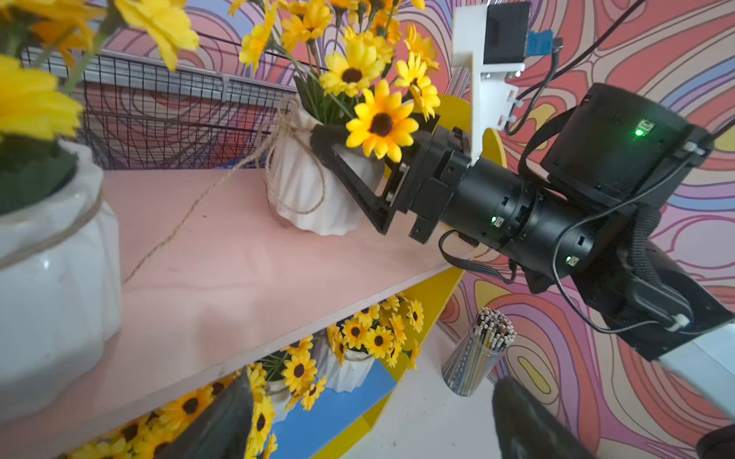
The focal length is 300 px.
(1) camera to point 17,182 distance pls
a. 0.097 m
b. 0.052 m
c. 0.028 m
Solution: a. 0.097 m
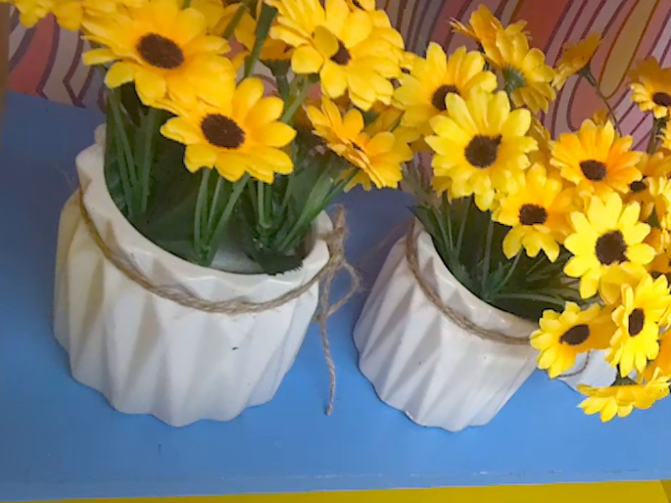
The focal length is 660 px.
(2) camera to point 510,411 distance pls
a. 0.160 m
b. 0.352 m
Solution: b. 0.352 m
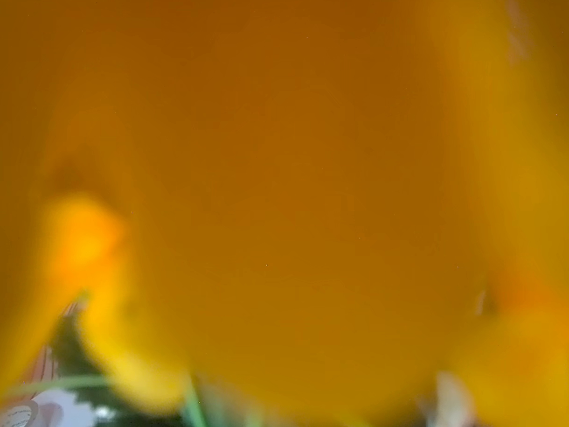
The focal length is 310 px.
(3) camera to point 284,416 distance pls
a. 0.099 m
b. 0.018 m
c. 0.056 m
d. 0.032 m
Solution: c. 0.056 m
